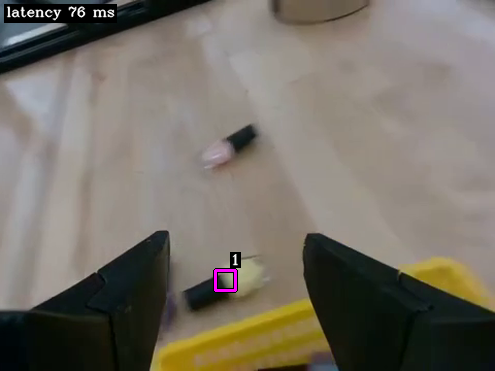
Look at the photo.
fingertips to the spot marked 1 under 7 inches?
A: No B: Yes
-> B
